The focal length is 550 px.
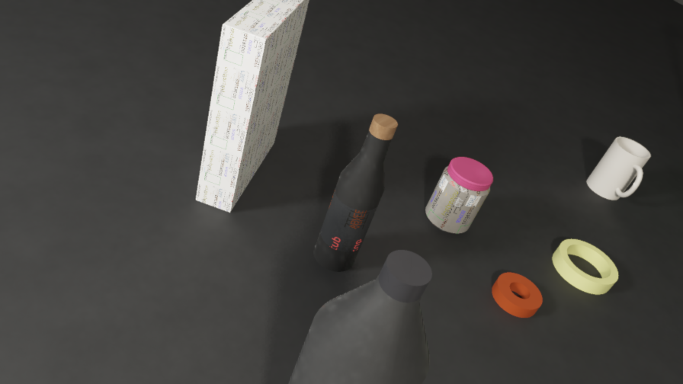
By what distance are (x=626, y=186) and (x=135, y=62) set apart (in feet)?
3.294

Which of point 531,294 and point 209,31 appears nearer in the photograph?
point 531,294

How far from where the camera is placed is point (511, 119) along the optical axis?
4.320 feet

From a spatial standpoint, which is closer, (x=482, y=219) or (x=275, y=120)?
(x=275, y=120)

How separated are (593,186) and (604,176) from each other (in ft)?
0.106

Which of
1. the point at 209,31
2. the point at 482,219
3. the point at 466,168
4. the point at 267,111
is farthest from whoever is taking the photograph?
the point at 209,31

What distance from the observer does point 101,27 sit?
3.639 ft

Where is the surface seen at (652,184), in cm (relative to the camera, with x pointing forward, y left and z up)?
(125.3, -70.9, 1.6)

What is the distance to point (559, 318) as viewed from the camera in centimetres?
81.6

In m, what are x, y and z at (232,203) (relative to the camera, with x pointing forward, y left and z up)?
(0.786, 0.156, -0.017)

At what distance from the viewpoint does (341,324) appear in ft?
1.186

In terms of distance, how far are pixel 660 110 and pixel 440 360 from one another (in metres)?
1.359

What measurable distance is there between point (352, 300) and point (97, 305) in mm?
383

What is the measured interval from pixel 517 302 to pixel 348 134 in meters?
0.447

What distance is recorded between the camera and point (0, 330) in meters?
0.565

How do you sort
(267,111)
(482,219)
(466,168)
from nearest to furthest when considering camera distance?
(267,111)
(466,168)
(482,219)

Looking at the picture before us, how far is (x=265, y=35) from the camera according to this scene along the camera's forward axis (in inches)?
25.32

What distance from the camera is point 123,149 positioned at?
0.838 m

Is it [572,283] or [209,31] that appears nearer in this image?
[572,283]

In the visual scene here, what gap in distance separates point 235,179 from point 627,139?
0.831m

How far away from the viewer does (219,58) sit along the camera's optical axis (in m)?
0.660

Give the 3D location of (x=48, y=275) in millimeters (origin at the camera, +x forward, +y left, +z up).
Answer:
(631, 336, -96)

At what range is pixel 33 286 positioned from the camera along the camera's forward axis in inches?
24.22
